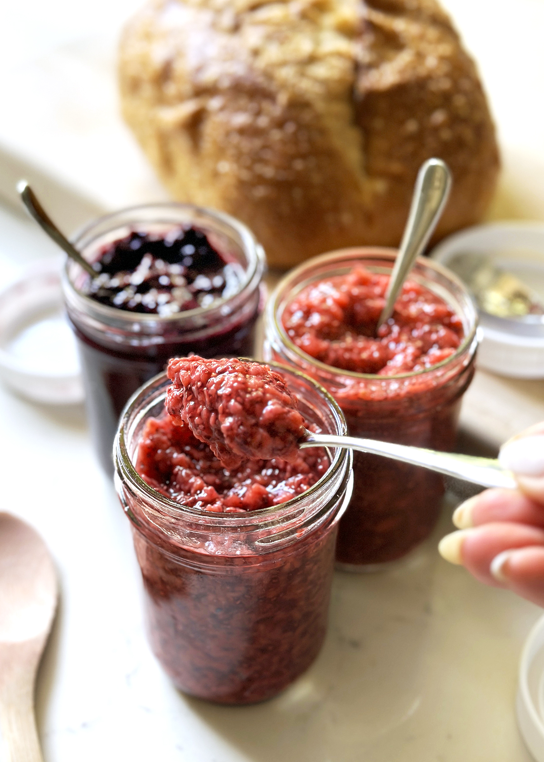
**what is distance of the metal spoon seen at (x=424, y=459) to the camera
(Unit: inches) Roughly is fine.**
13 in

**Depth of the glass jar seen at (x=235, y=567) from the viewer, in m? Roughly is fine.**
0.36 m

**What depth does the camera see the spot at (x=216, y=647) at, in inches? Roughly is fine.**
15 in

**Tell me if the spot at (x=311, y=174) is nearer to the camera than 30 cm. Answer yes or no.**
No

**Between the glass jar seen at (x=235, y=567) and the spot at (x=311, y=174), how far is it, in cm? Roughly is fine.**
21 cm

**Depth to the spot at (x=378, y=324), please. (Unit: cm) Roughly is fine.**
44 cm

